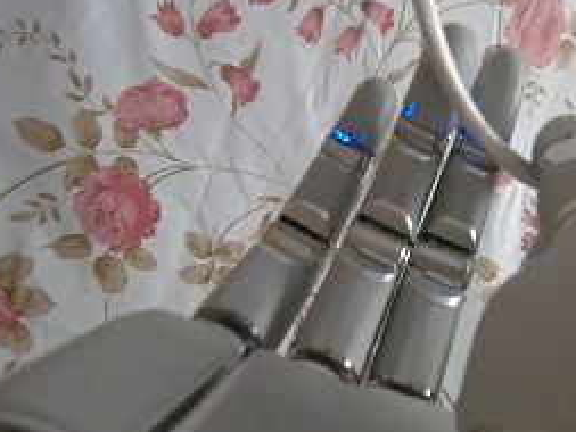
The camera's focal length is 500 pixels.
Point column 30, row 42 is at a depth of 345 mm.
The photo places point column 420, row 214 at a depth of 117 mm.
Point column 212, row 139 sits 361 mm from the camera.
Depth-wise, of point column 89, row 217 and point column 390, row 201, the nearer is point column 390, row 201.
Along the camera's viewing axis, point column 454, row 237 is 112 mm out.
